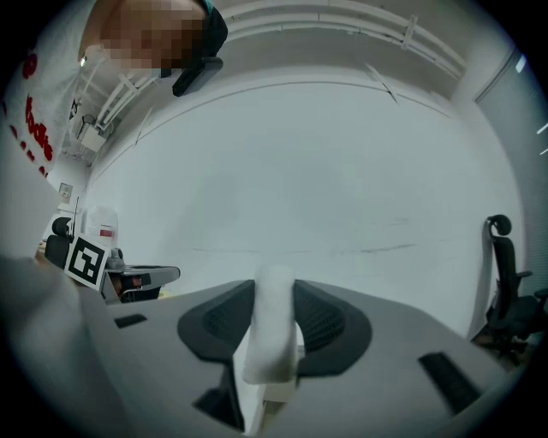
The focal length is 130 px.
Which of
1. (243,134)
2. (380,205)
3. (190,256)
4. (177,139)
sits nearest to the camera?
(380,205)

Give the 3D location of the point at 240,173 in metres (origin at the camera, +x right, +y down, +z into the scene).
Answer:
(-0.156, -0.197, 0.550)

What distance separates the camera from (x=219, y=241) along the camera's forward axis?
511mm

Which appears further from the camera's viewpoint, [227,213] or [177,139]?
[177,139]

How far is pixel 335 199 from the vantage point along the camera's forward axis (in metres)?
0.468

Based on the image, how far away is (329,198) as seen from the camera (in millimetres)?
473

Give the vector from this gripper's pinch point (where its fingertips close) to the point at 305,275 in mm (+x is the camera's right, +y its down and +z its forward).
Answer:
(115, 159, 331)

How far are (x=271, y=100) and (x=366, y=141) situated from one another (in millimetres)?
573

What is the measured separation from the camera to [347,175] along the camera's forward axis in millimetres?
476

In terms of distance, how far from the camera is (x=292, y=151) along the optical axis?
530mm

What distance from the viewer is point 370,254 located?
412 mm

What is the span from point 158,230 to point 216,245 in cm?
41.2

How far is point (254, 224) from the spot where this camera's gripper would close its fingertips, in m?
0.401

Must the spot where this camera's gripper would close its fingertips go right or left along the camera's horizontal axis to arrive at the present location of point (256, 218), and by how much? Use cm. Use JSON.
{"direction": "left", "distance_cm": 6.7}

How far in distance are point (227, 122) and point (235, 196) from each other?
1.576 feet

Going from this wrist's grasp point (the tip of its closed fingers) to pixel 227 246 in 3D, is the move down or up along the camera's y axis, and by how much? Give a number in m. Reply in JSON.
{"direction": "down", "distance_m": 0.068}

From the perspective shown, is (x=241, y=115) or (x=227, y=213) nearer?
(x=227, y=213)

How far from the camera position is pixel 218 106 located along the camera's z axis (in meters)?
0.674

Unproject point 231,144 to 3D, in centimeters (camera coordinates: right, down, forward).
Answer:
(-22.2, -37.3, 58.9)

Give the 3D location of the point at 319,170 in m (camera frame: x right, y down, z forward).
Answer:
(0.182, -0.191, 0.497)

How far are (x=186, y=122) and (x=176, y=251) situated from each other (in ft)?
2.912

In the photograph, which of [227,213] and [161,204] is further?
[161,204]

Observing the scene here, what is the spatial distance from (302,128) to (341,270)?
2.108 feet

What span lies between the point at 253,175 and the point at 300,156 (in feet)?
0.716

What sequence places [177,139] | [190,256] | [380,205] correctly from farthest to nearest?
[177,139] → [190,256] → [380,205]

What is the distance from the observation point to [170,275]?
18.8 centimetres

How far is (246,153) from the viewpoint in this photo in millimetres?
564
